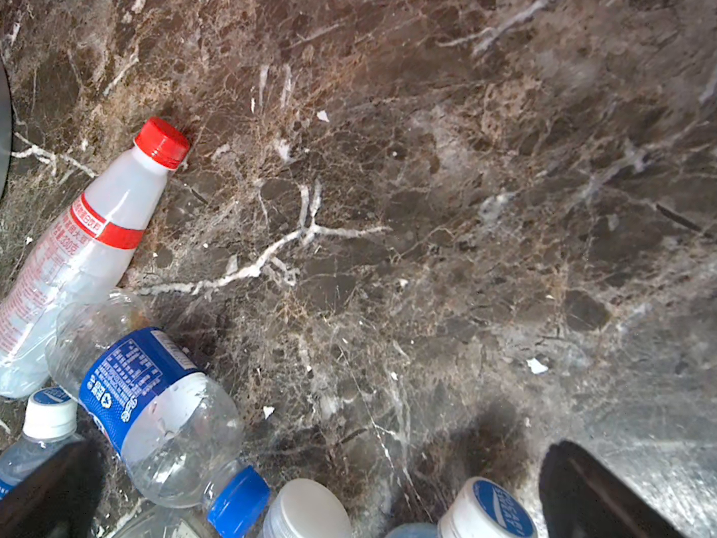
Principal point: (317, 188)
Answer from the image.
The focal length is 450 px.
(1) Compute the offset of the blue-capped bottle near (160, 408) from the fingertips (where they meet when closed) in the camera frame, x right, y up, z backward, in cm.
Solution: [-8.1, -4.6, -14.0]
